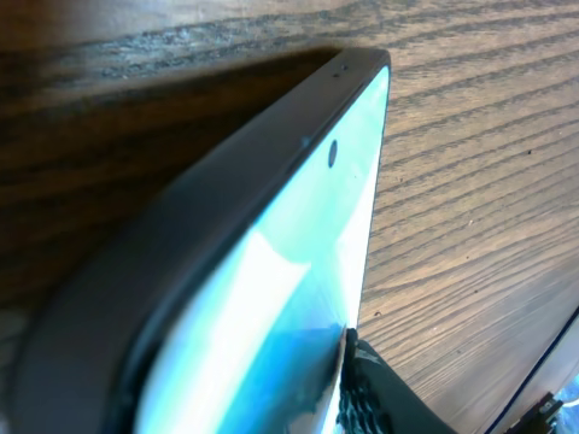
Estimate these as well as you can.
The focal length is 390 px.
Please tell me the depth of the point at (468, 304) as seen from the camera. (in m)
0.179 metres

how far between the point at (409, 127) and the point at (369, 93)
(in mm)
32 millimetres

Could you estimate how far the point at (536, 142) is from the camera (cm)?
13.8 centimetres

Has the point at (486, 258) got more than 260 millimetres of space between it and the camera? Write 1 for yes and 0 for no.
0

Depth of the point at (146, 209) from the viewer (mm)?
65 millimetres

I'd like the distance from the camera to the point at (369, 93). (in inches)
2.7 inches

